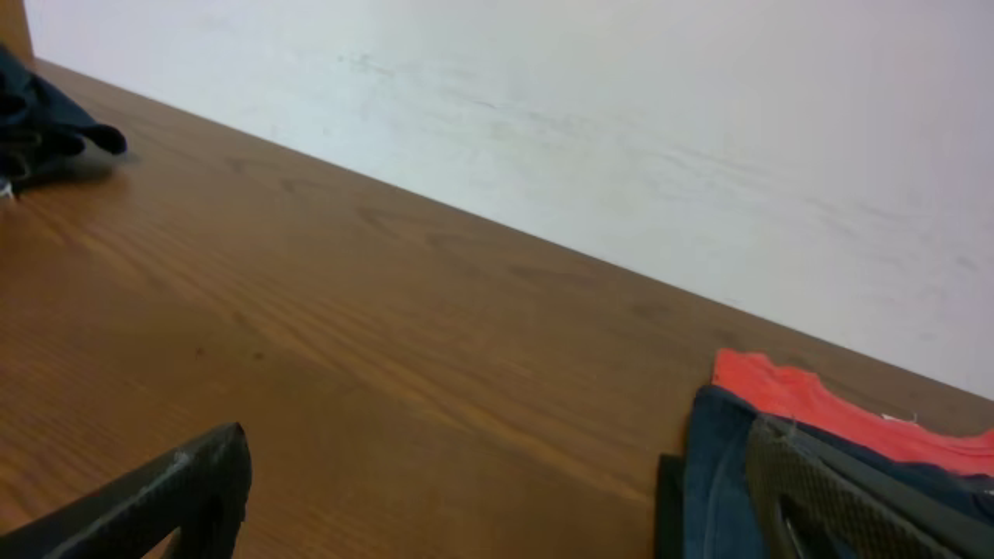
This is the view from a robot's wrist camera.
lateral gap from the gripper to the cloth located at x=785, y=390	right by 243 millimetres
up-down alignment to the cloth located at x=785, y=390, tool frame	down by 188 millimetres
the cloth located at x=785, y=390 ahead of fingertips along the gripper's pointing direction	271 millimetres
